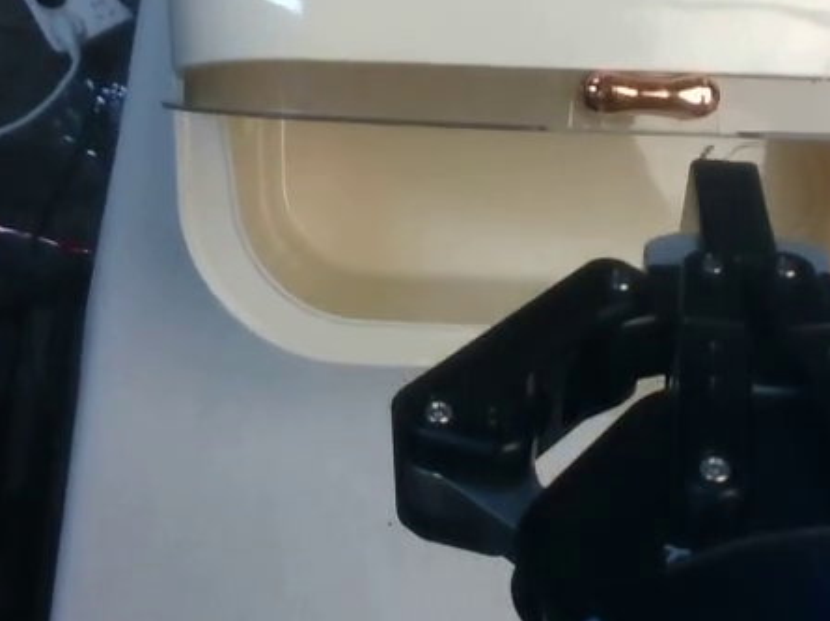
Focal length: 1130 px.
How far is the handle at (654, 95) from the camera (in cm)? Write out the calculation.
Physical size ≈ 4.4 cm
Edges: (580, 93), (718, 97)
Size in the image = √((718 - 580)² + (97 - 93)²) = 138 px
Distance from the camera = focal length · physical size / size in the image = 1130 · 4.4 / 138 = 36.0 cm
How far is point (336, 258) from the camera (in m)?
0.627
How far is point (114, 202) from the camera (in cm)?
61.9
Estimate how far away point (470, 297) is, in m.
0.619
